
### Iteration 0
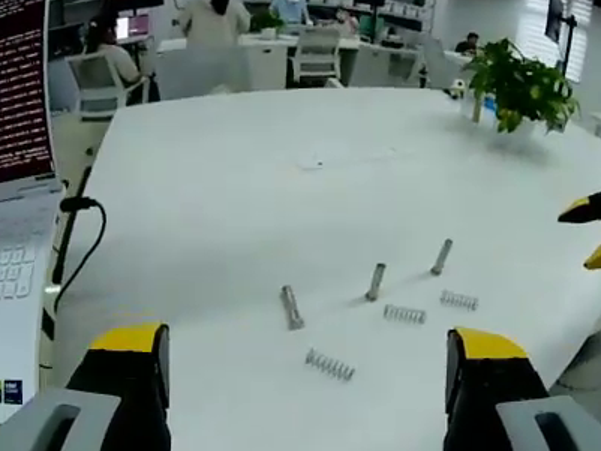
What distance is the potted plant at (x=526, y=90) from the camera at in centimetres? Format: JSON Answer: {"estimate_cm": 66.7}
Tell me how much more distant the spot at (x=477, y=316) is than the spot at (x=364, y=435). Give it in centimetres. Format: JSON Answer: {"estimate_cm": 10.8}

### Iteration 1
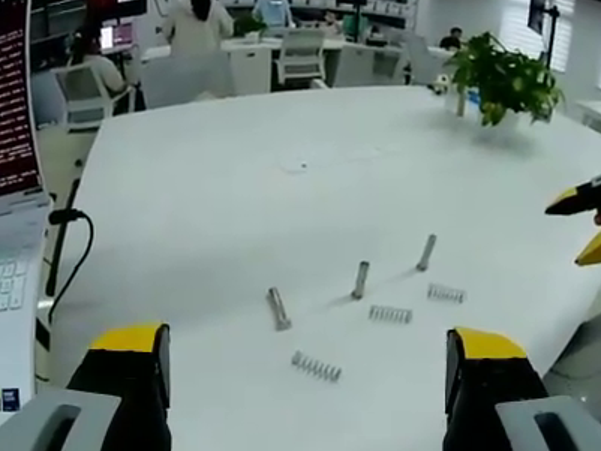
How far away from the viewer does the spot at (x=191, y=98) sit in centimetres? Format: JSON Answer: {"estimate_cm": 121.8}
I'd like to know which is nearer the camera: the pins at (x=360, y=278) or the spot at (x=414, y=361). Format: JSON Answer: {"estimate": "spot at (x=414, y=361)"}
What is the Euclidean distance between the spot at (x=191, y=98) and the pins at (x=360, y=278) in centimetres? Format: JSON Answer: {"estimate_cm": 117.0}

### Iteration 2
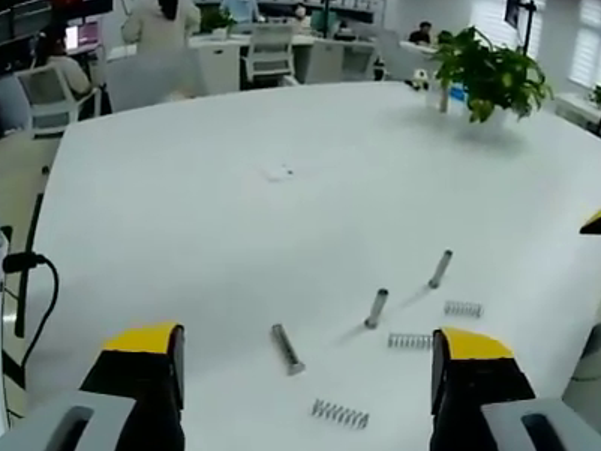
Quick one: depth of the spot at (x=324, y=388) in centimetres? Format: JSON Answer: {"estimate_cm": 28.3}
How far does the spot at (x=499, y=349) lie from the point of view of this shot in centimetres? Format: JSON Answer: {"estimate_cm": 8.0}
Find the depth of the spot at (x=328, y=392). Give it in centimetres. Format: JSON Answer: {"estimate_cm": 28.1}
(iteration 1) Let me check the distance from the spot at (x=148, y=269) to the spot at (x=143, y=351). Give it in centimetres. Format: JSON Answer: {"estimate_cm": 37.4}
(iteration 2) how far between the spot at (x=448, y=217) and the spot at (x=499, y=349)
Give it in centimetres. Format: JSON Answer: {"estimate_cm": 48.1}
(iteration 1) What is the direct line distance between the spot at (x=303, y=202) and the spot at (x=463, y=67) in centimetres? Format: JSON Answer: {"estimate_cm": 70.2}
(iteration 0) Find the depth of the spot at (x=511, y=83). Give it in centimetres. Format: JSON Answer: {"estimate_cm": 69.1}
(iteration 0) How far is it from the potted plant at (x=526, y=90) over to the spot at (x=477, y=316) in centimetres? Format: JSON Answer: {"estimate_cm": 71.0}
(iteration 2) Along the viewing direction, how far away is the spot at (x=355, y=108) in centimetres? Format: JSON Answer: {"estimate_cm": 98.5}
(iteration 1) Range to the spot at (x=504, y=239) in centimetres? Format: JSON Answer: {"estimate_cm": 48.0}
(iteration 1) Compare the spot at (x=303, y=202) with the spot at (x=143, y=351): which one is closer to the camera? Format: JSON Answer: {"estimate": "spot at (x=143, y=351)"}
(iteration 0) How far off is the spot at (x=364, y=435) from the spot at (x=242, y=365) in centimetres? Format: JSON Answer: {"estimate_cm": 14.4}
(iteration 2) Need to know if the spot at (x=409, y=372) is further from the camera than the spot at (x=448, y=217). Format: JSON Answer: {"estimate": false}
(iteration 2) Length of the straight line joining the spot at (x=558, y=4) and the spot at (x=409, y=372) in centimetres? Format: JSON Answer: {"estimate_cm": 655.0}
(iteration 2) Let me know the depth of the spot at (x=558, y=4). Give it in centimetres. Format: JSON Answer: {"estimate_cm": 310.2}
